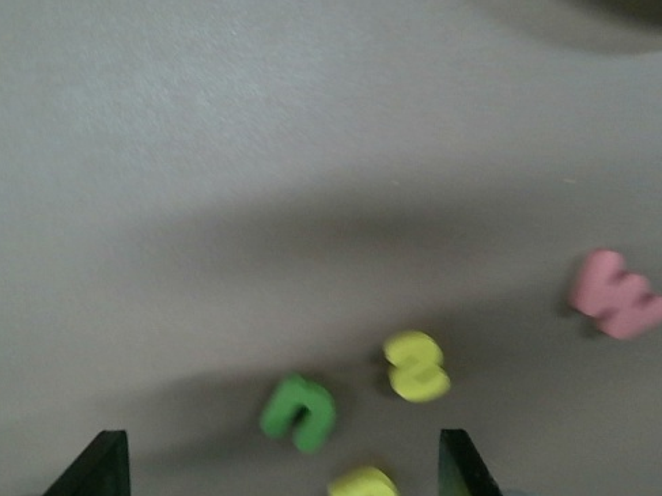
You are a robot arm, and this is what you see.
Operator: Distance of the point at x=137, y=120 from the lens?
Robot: about 18.3 centimetres
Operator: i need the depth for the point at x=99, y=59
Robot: about 17.8 centimetres
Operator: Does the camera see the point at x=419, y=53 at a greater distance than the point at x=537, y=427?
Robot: no
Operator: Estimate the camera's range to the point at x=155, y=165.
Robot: about 18.6 centimetres
